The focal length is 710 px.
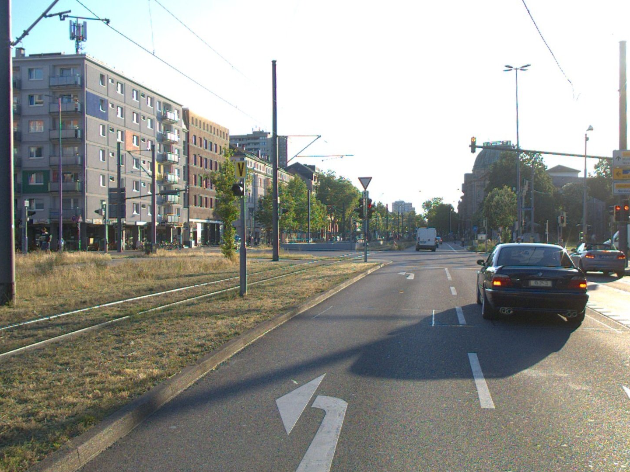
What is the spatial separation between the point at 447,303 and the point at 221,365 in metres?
8.89

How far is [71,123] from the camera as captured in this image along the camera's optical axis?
80.9 meters

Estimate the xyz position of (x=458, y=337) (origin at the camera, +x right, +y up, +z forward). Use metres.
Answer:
(2.20, -1.48, 10.76)

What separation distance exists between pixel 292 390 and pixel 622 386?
3.47m

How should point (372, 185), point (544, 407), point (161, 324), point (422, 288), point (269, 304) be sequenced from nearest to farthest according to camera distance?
point (544, 407), point (161, 324), point (269, 304), point (422, 288), point (372, 185)

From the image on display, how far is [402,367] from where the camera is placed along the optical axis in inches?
327

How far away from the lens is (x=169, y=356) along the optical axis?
844cm

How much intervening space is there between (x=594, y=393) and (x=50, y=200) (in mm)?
80755

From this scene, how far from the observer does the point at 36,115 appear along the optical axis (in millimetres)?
81037

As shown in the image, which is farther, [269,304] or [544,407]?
[269,304]

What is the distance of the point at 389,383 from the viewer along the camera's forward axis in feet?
24.2

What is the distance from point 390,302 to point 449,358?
7.11 meters

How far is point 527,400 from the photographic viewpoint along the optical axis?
669 cm

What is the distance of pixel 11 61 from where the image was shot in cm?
1486

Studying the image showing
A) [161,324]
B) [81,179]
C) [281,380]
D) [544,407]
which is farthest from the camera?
[81,179]

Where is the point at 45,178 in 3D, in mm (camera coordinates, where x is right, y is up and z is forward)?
(-30375, 6195, 80922)

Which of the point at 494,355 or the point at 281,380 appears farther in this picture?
the point at 494,355

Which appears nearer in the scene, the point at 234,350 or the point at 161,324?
the point at 234,350

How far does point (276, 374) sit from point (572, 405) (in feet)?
10.2

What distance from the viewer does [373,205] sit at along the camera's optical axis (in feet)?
132

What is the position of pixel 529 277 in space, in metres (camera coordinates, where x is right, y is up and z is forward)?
(3.66, -0.67, 11.94)

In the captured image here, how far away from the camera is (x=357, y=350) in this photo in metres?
9.33

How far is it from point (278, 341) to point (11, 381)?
387 cm
